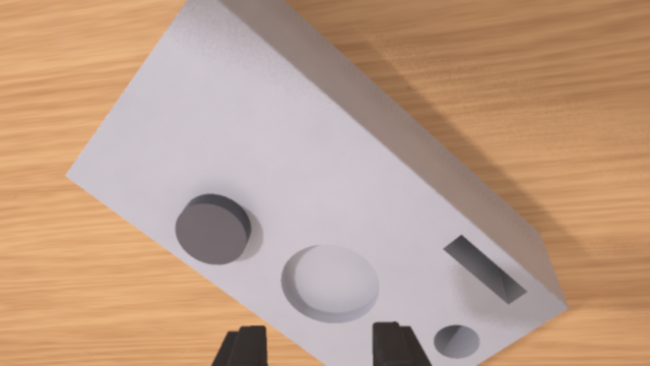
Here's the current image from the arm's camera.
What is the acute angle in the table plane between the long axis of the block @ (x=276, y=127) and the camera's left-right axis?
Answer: 41°
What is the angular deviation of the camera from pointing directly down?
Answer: 29°
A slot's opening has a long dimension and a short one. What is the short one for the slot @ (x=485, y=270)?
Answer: 1 cm
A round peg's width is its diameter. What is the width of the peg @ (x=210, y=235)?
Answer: 3 cm
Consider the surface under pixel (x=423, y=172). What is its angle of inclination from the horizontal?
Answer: 89°
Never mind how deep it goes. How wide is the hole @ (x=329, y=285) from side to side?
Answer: 5 cm
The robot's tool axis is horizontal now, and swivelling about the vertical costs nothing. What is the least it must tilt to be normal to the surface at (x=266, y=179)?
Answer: 90°
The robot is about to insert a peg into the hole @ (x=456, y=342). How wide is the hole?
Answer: 2 cm
